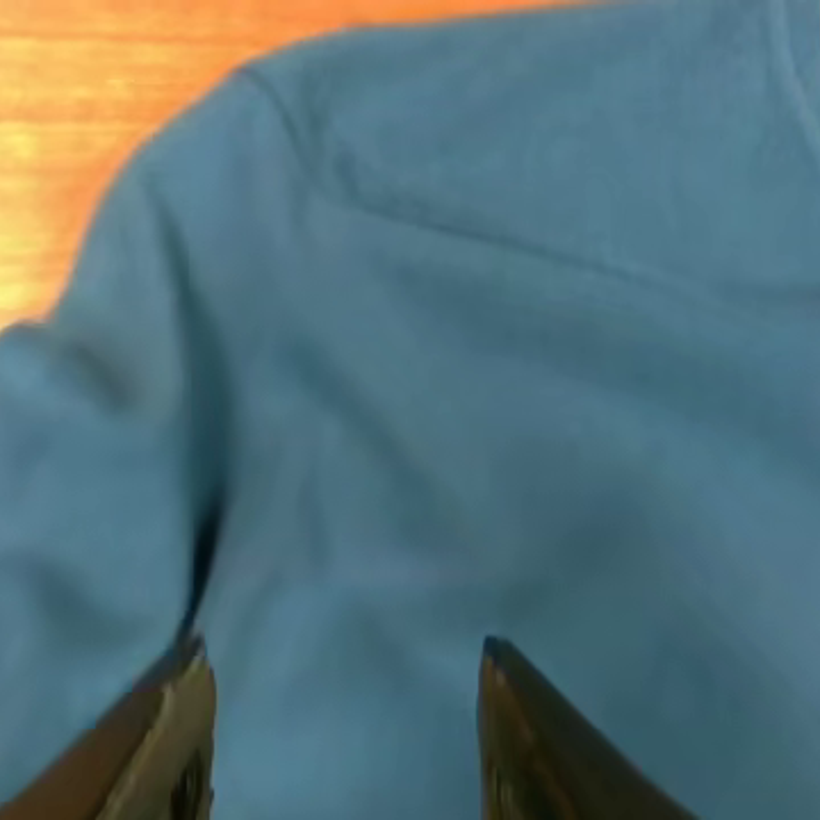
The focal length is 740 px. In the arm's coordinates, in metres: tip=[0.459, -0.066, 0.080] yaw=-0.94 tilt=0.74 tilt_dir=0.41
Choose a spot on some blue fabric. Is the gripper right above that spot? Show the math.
Blue fabric: pixel (499, 322)
Going straight down, the gripper lands at: (273, 641)
Gap right in the image ≈ 0.063 m
Gap up in the image ≈ 0.089 m
Image right, in the arm's axes = (cos(yaw), sin(yaw)) = (cos(-0.94), sin(-0.94)) = (0.590, -0.808)
Image up, in the arm's axes = (-sin(yaw), cos(yaw)) = (0.808, 0.590)
Move = gap right × image right + gap up × image up = 0.063 × (0.590, -0.808) + 0.089 × (0.808, 0.590) = (0.109, 0.002) m
Target = tip + move = (0.459, -0.066) + (0.109, 0.002) = (0.568, -0.064) m
Distance to move = √(0.109² + 0.002²) = 0.109 m
Lined up (within 0.02 m)? 0.109 ≥ 0.02, so no
